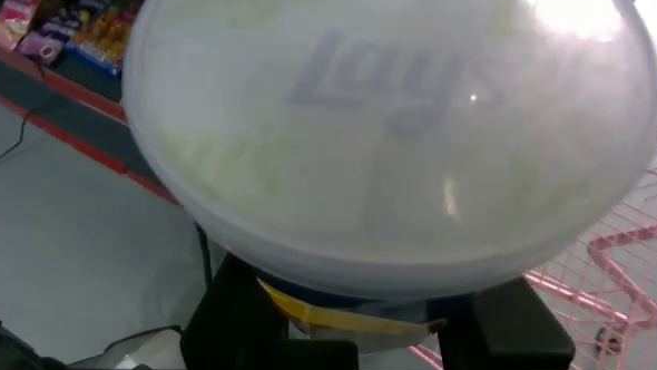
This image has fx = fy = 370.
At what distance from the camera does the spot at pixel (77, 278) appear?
1.113 metres
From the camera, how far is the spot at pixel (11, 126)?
1.325 metres
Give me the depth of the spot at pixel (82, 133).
1.204 metres
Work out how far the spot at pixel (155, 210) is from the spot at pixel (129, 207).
0.088 metres
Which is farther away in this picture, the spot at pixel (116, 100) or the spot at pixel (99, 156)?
the spot at pixel (99, 156)
